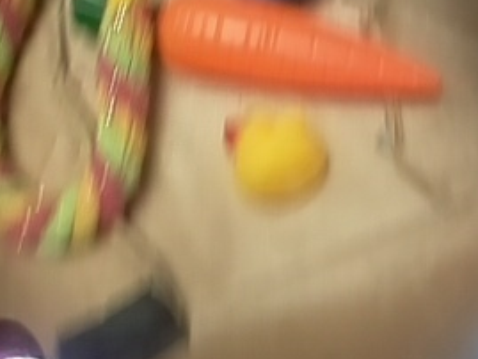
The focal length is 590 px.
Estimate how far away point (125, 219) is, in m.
0.22
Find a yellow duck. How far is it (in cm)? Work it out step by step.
Position in the image: (278, 150)
Edge pixels: (233, 166), (323, 141)
Span in the image = sqrt((323 - 233)^2 + (166 - 141)^2) = 93 px
Real span: about 3.2 cm
Depth = focal length * real span / span in the image = 590 * 3.2 / 93 = 20.3 cm
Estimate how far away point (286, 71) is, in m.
0.20
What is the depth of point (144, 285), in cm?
21.7
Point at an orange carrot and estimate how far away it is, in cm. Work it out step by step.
Position in the image: (219, 34)
Edge pixels: (158, 20), (442, 81)
Span in the image = sqrt((442 - 158)^2 + (81 - 20)^2) = 290 px
Real span: about 9.8 cm
Depth = focal length * real span / span in the image = 590 * 9.8 / 290 = 19.9 cm
